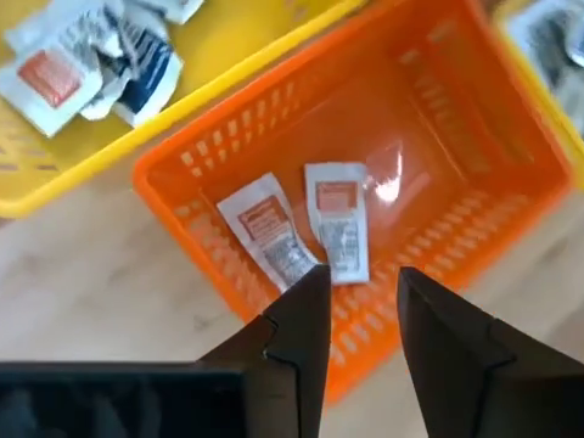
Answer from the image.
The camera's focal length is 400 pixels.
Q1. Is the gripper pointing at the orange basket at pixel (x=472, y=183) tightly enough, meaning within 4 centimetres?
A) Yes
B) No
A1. B)

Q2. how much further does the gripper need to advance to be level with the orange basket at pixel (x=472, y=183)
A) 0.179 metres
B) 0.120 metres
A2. B)

